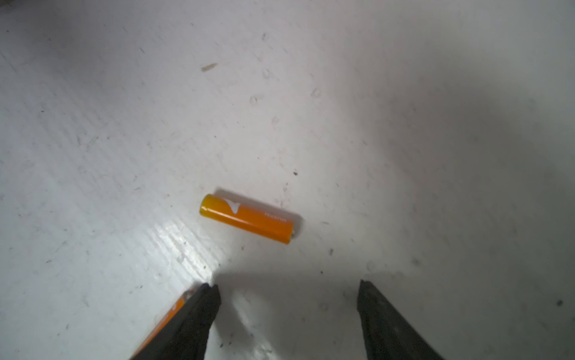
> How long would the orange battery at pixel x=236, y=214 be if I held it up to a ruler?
Around 0.042 meters
